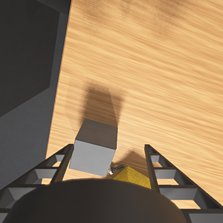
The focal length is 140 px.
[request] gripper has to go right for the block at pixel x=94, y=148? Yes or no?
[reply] no
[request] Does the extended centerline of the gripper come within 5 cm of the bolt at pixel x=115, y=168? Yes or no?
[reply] no
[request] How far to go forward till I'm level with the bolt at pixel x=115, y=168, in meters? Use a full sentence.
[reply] Moving straight along its axis, the tool tip reaches the level of the bolt at pixel x=115, y=168 after 0.073 m.
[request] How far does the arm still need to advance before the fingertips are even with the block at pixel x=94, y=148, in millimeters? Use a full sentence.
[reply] The along-axis distance from the fingertips to the block at pixel x=94, y=148 works out to 33 mm.
